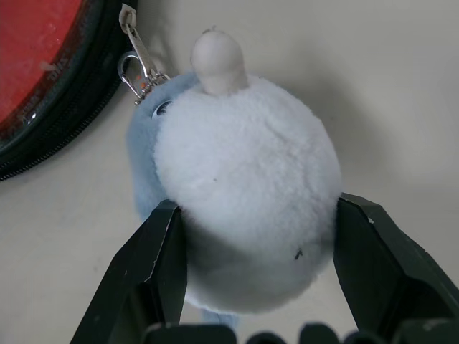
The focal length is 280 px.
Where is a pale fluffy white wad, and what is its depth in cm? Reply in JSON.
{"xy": [247, 164], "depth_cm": 7.7}
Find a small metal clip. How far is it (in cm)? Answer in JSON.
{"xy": [155, 78], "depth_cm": 13.4}
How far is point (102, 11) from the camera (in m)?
0.126
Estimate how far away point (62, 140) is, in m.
0.142
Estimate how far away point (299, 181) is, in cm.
7.9
